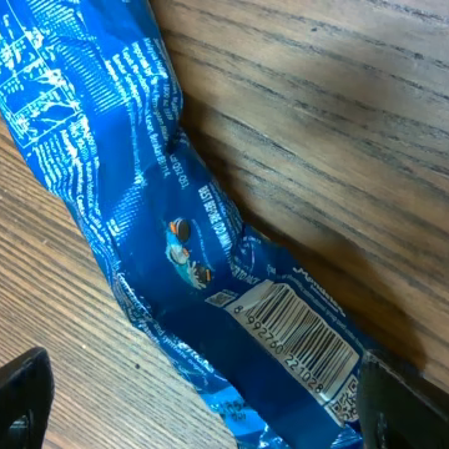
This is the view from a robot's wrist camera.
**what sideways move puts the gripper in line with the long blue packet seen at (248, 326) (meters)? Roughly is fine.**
Right: 0.01 meters

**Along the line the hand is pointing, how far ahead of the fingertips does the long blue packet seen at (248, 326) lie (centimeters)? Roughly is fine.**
~1 centimeter

